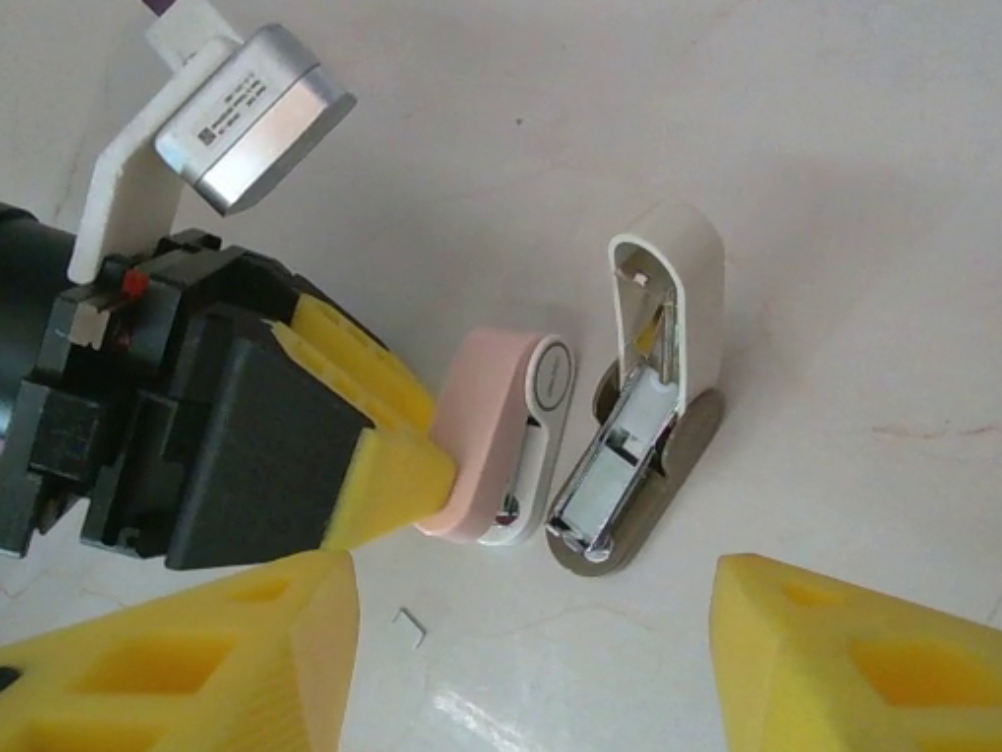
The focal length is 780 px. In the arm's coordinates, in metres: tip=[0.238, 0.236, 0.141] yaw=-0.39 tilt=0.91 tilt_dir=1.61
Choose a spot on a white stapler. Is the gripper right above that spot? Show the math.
White stapler: at (656, 373)
Going straight down, the gripper lands at: (760, 587)
Gap right in the image ≈ -0.018 m
Gap up in the image ≈ 0.054 m
Image right, in the arm's axes = (cos(yaw), sin(yaw)) = (cos(-0.39), sin(-0.39)) = (0.925, -0.380)
Image up, in the arm's axes = (-sin(yaw), cos(yaw)) = (0.380, 0.925)
Move = gap right · image right + gap up · image up = -0.018 · (0.925, -0.380) + 0.054 · (0.380, 0.925) = (0.004, 0.057) m
Target = tip + move = (0.238, 0.236) + (0.004, 0.057) = (0.242, 0.293) m
Length of the move = √(0.004² + 0.057²) = 0.057 m
Lined up (within 0.02 m)? 0.057 ≥ 0.02, so no
